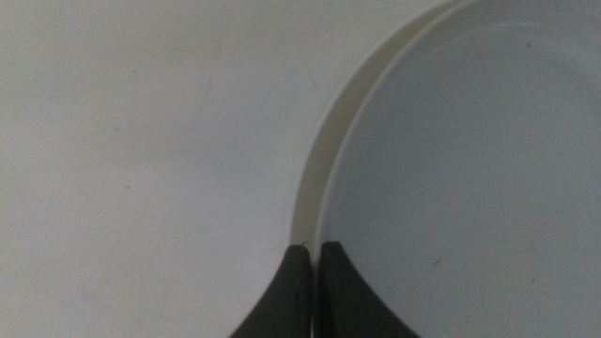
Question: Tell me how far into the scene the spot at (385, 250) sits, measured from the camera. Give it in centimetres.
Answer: 14.8 cm

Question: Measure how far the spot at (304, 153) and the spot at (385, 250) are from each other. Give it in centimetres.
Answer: 4.4 cm

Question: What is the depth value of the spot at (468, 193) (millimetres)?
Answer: 155 mm

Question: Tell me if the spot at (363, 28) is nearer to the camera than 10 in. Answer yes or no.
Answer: yes

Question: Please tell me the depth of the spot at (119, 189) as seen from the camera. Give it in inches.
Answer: 5.3 in

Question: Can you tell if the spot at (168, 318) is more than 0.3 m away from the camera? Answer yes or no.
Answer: no

